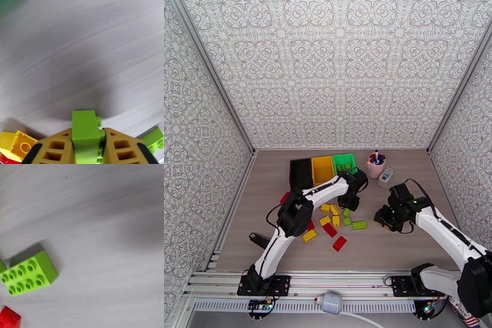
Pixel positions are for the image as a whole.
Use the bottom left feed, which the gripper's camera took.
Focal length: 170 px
**Question:** I need to know: is the big flat lime brick at 30,277 nearer the camera than the spot at 61,310 is?
A) Yes B) No
**Answer:** A

**Question:** Give the 3D distance separating the big flat lime brick at 30,277 and the spot at 61,310.
A) 0.121 meters B) 0.059 meters C) 0.029 meters
**Answer:** B

**Question:** How much greater is the camera distance to the spot at 75,305 than to the spot at 63,196?
A) 0.036 meters B) 0.073 meters
**Answer:** A

**Question:** Checking: how far is the spot at 41,265 from my camera right now?
A) 0.344 meters B) 0.751 meters C) 0.158 meters D) 1.641 meters
**Answer:** C

**Question:** Is it the case that the spot at 129,202 lies farther from the camera than the spot at 106,270?
A) Yes B) No
**Answer:** B

**Question:** Estimate the distance between the camera and the spot at 68,263.
A) 0.626 meters B) 0.166 meters C) 1.217 meters D) 0.322 meters
**Answer:** B

**Question:** Please compute the straight-line distance between the spot at 106,270 and the spot at 75,305.
A) 0.058 meters B) 0.104 meters
**Answer:** A

